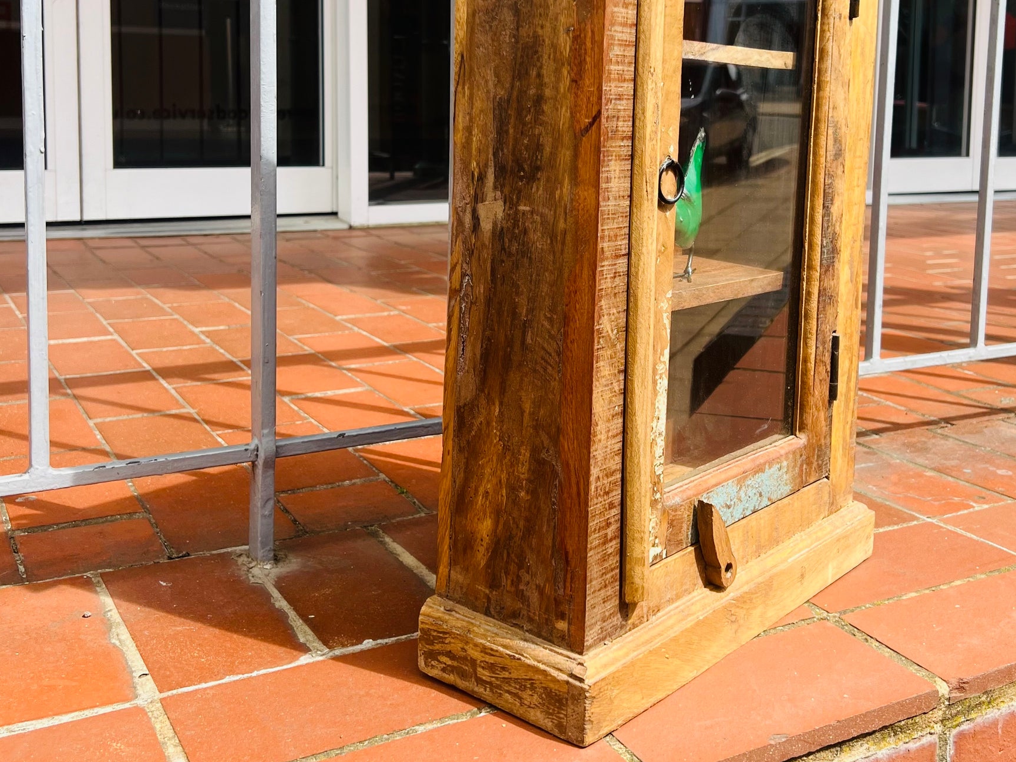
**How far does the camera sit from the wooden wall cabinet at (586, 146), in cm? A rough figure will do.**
Maybe 94 cm.

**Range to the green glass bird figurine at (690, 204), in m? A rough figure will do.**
Depth: 1.04 m.

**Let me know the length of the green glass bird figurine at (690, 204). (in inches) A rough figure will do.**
My estimate is 4 in.

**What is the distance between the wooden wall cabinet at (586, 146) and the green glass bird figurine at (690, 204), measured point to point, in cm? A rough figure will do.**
12 cm or so.

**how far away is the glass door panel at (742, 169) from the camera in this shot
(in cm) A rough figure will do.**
About 108 cm from the camera.

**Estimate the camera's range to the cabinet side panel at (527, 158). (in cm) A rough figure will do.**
Maybe 97 cm.

